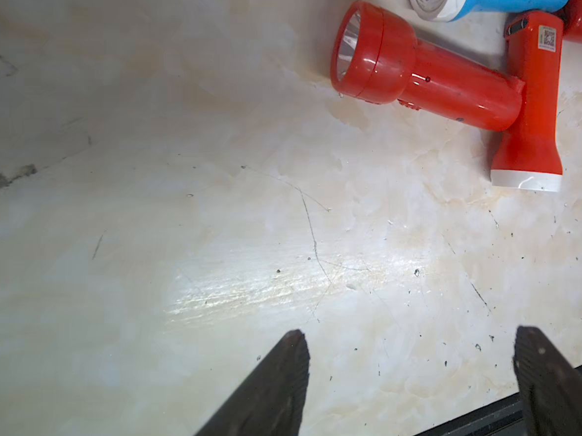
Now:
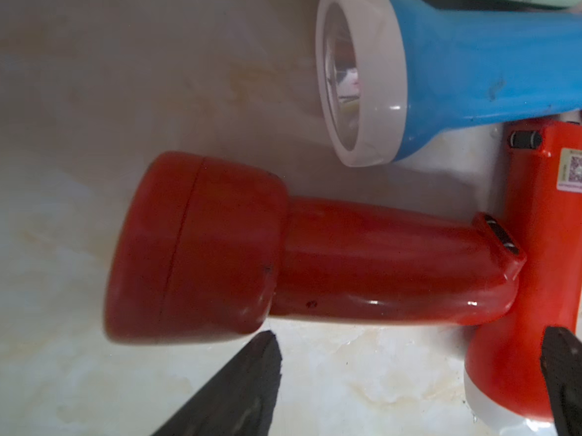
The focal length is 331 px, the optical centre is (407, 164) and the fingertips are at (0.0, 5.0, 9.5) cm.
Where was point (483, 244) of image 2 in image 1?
[501, 78]
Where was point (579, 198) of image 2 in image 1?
[550, 54]
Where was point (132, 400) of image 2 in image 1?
[314, 166]
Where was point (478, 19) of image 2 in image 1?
out of view
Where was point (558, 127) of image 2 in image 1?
[535, 13]
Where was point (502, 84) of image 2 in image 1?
out of view
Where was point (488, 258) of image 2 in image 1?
[505, 85]
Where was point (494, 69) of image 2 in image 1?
out of view
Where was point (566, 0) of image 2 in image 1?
out of view
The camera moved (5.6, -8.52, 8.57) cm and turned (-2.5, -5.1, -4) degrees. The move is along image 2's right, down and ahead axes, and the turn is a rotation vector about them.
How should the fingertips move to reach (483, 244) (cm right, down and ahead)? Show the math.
Same point in image 1: (501, 78)
Lens distortion: small, but non-square pixels can throw off triangulation
Estimated depth ≈ 12.1 cm
Right of the camera ≈ 2.8 cm
Down from the camera ≈ 2.7 cm
From the fingertips = (right, down, depth) − fingertips = (2.8, 2.7, 12.1) − (0.0, 5.0, 9.5) = (2.8, -2.3, 2.6) cm
Between the fingers? no
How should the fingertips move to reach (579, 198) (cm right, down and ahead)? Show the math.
Same point in image 1: (550, 54)
Lens distortion: small, but non-square pixels can throw off triangulation
Estimated depth ≈ 12.9 cm
Right of the camera = (x − centre x) × depth / focal length = (579 − 407) × 12.9 / 331 = 6.7 cm
Down from the camera = (y − centre y) × depth / focal length = (198 − 164) × 12.9 / 331 = 1.3 cm
From the fingertips = (right, down, depth) − fingertips = (6.7, 1.3, 12.9) − (0.0, 5.0, 9.5) = (6.7, -3.7, 3.4) cm
Between the fingers? no
